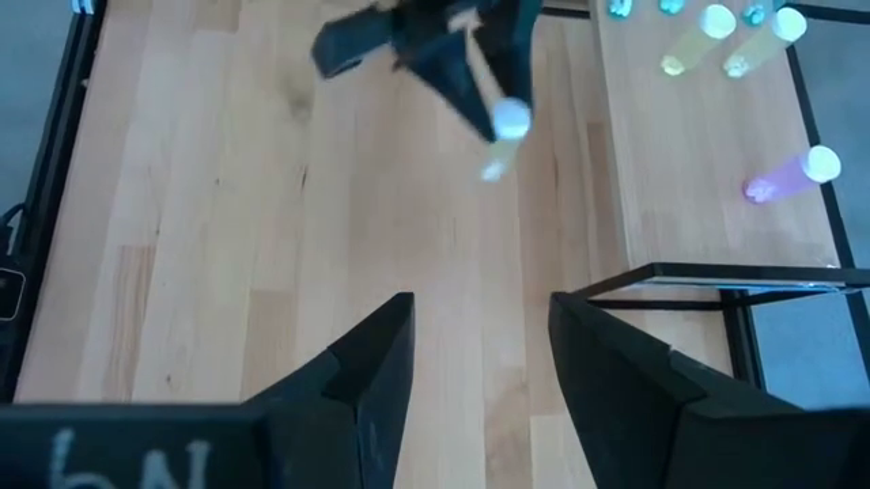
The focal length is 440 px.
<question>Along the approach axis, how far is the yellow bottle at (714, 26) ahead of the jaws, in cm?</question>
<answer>28.5 centimetres</answer>
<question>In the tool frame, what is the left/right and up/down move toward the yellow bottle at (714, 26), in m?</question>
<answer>right by 0.212 metres and up by 0.095 metres</answer>
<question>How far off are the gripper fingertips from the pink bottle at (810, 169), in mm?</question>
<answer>353 millimetres</answer>
